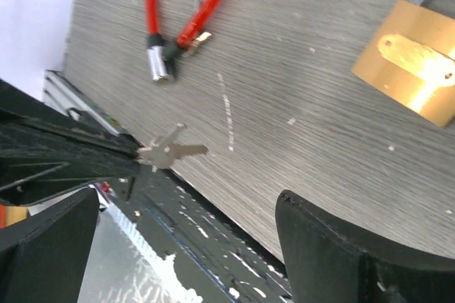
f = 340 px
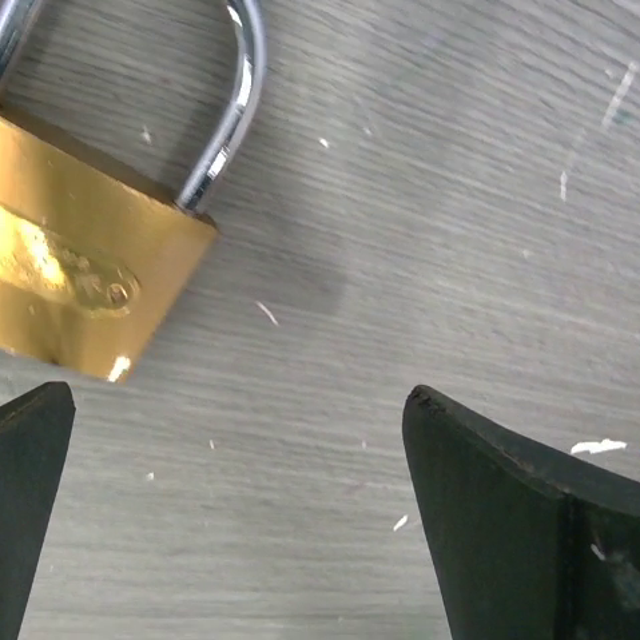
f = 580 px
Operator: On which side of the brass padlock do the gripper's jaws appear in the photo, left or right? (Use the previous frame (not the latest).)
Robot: left
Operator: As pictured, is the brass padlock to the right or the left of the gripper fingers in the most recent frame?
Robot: left
